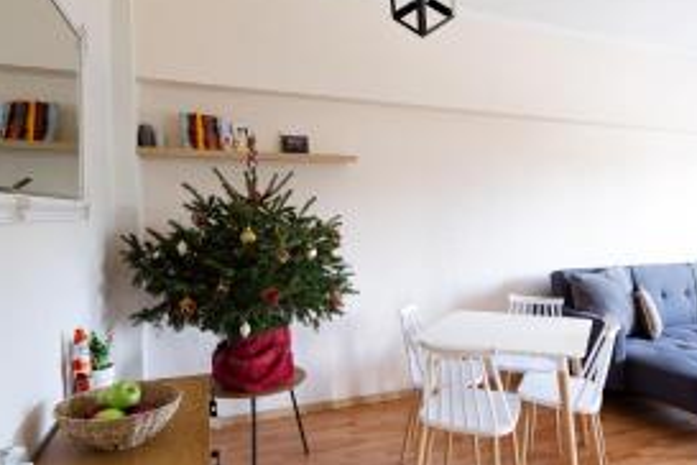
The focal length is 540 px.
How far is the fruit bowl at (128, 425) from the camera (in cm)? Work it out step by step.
Opposite edges: (55, 418), (182, 400)
True size ≈ 34.6 cm
Size in the image = sqrt((182 - 55)^2 + (418 - 400)^2) = 128 px
Distance from the camera = focal length * true size / size in the image = 540 * 34.6 / 128 = 146.0 cm
